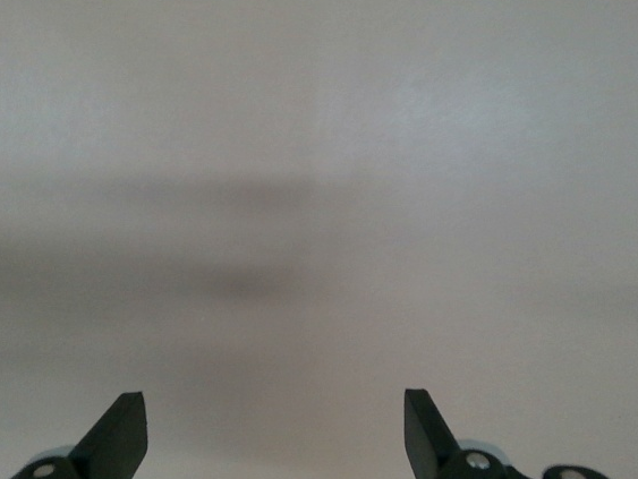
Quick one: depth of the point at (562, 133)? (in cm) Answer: 40.8 cm
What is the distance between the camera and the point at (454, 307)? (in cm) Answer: 44.9 cm
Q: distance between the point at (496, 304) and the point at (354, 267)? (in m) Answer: 0.147 m
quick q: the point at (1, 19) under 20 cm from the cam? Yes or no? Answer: No
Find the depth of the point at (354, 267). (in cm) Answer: 45.0 cm
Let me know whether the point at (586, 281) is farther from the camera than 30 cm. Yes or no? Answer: Yes
